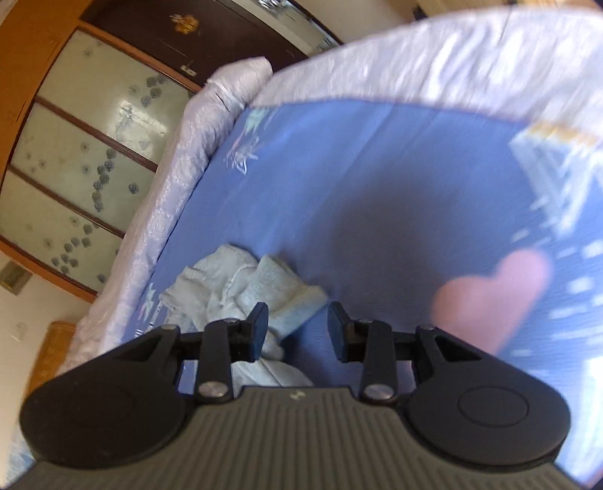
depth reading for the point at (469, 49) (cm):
16
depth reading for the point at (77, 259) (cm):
169
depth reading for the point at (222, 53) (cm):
154
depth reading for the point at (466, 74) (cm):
16
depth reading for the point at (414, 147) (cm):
19
